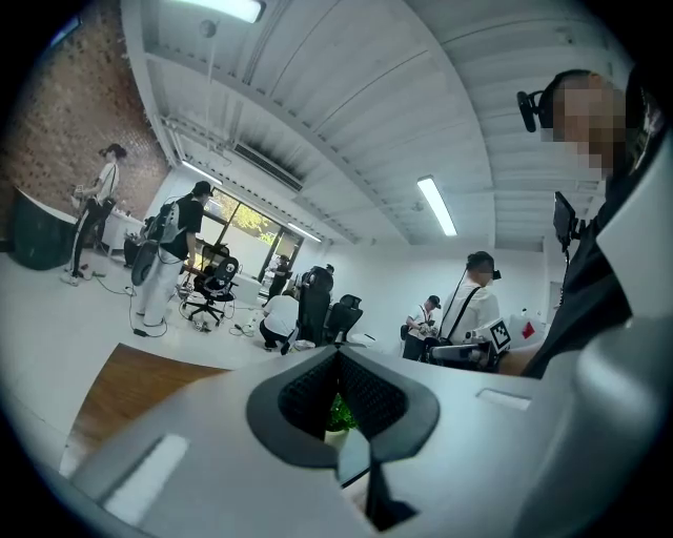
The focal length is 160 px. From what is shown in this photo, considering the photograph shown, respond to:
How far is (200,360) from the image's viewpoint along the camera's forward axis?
3.578 ft

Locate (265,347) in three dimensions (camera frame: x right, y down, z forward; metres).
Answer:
(-1.005, 1.123, 2.001)

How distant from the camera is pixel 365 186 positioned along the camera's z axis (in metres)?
2.419

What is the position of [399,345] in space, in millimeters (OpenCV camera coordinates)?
(1227, 1513, 2811)

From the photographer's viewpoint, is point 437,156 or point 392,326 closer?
point 437,156

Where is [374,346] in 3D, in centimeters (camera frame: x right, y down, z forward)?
(77.6, 158.2, 296.7)

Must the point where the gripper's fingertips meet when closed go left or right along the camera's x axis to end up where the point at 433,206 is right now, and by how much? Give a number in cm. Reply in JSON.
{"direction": "right", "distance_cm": 123.1}

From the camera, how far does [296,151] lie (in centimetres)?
223.7

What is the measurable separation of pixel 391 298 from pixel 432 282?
0.938m

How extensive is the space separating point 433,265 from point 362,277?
1.818m

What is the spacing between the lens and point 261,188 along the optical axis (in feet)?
12.931

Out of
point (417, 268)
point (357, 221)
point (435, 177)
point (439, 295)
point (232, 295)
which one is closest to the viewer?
point (435, 177)

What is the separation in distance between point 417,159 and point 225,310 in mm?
3918

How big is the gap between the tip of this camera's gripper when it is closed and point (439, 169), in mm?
2369

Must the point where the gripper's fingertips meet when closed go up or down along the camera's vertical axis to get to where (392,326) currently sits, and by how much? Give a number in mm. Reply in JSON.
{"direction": "down", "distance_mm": 1150}

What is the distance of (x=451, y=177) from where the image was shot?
1.605m

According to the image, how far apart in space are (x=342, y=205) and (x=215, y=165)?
3.739 meters

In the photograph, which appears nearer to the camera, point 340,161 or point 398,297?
point 340,161

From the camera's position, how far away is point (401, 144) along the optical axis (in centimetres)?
152.5

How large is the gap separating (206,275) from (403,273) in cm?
370.1

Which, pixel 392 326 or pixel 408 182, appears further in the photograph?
pixel 392 326

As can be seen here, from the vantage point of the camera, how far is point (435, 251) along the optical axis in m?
3.004

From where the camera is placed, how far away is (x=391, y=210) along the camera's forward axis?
9.513ft

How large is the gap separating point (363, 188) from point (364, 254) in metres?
2.292

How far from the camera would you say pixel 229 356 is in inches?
55.81

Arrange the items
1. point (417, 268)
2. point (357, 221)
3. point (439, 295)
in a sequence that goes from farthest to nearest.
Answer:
1. point (357, 221)
2. point (417, 268)
3. point (439, 295)

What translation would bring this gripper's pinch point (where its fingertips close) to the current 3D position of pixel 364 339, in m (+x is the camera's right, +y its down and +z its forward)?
(0.541, 1.362, 2.828)
